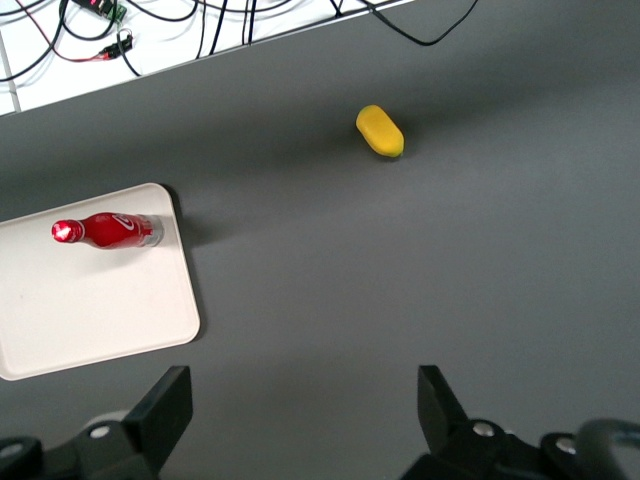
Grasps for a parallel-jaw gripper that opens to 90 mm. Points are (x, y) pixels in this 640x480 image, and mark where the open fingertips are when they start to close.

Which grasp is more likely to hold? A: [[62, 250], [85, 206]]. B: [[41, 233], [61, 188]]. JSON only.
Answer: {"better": "A", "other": "misses"}

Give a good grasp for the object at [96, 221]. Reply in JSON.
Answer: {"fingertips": [[86, 212], [86, 251]]}

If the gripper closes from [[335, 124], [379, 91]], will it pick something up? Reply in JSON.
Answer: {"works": false, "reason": "slips"}

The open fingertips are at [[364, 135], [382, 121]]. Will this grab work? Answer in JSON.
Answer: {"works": false, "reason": "too_narrow"}

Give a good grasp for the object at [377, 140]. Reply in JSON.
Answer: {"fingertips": [[352, 122], [407, 145]]}

